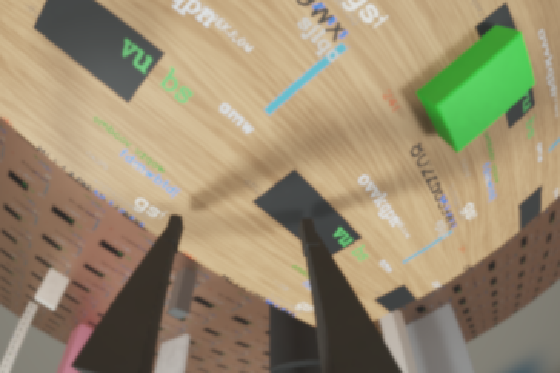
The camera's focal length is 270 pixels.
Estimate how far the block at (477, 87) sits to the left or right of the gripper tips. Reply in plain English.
Seen from the wrist camera, the block at (477, 87) is offset from the fingertips by 10.3 centimeters to the right.
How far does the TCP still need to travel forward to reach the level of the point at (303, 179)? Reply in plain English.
The gripper's remaining advance to be level with the point at (303, 179) is 0.8 centimeters.
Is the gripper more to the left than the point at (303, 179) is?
yes
